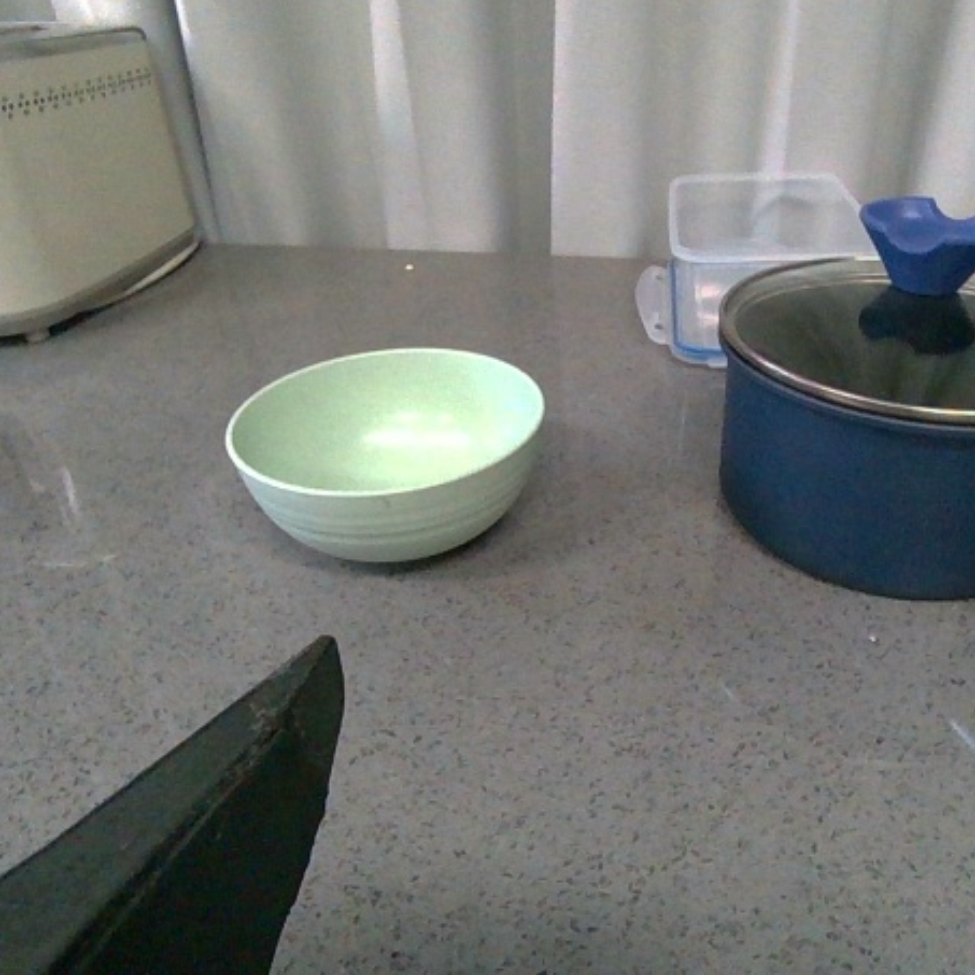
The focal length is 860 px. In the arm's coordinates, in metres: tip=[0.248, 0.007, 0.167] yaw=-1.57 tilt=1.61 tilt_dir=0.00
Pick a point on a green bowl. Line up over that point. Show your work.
Green bowl: at (384, 457)
Spot straight below the gripper: below the image
Gap right in the image ~ -0.120 m
Gap up in the image ~ 0.293 m
Image right, in the arm's axes = (cos(yaw), sin(yaw)) = (cos(-1.57), sin(-1.57)) = (0.001, -1.000)
Image up, in the arm's axes = (-sin(yaw), cos(yaw)) = (1.000, 0.001)
Move = gap right * image right + gap up * image up = -0.120 * (0.001, -1.000) + 0.293 * (1.000, 0.001) = (0.293, 0.120) m
Target = tip + move = (0.248, 0.007) + (0.293, 0.120) = (0.541, 0.127) m
Length of the move = sqrt(0.293**2 + 0.120**2) = 0.317 m
Lined up to begin with (within 0.02 m)? 0.317 >= 0.02, so no
